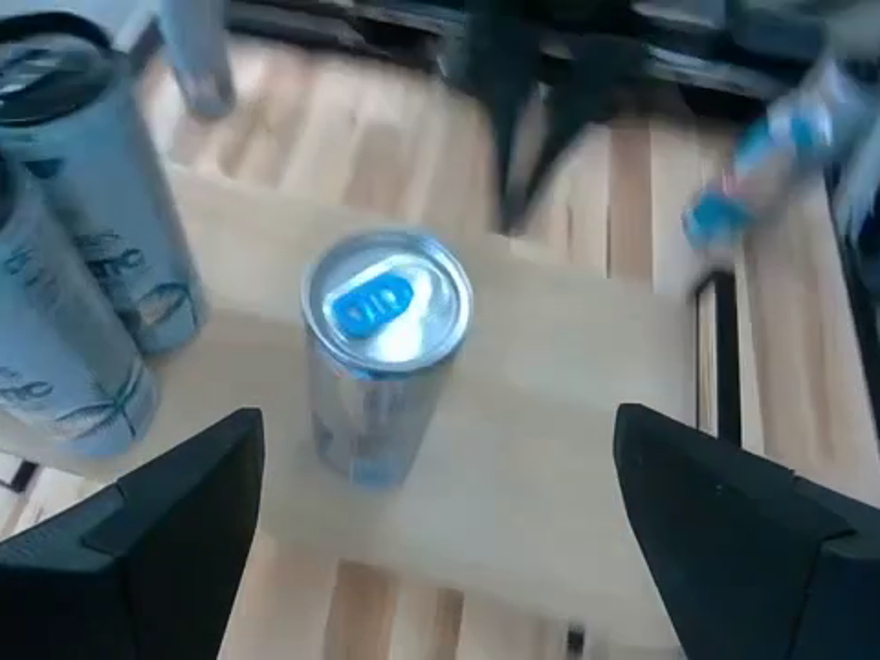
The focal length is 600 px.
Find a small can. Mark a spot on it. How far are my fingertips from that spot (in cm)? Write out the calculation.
Where the fingertips would meet: at (436, 438), depth ≈ 11.0 cm
Small can: at (387, 286), depth ≈ 17.6 cm
Forward = object depth − fingertip depth = 17.6 − 11.0 = 6.6 cm
Right of the fingertips ≈ -0.8 cm
Down from the fingertips ≈ -3.3 cm
Total distance = √(forward² + right² + down²) = √(6.6² + (-0.8)² + (-3.3)²) = 7.4 cm
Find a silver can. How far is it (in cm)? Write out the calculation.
Position in the image: (208, 72)
Opposite edges: (171, 61), (227, 55)
Span in pixels = √((227 − 171)² + (61 − 55)²) = 56 px
Actual span ≈ 5.3 cm
Depth = focal length × actual span / span in pixels = 600 × 5.3 / 56 = 56.8 cm
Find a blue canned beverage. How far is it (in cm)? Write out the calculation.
Position in the image: (814, 121)
Opposite edges: (748, 130), (795, 184)
Span in pixels = √((795 − 748)² + (184 − 130)²) = 72 px
Actual span ≈ 5.8 cm
Depth = focal length × actual span / span in pixels = 600 × 5.8 / 72 = 48.3 cm
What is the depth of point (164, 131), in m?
0.585
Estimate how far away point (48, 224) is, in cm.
17.6
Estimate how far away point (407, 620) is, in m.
0.392
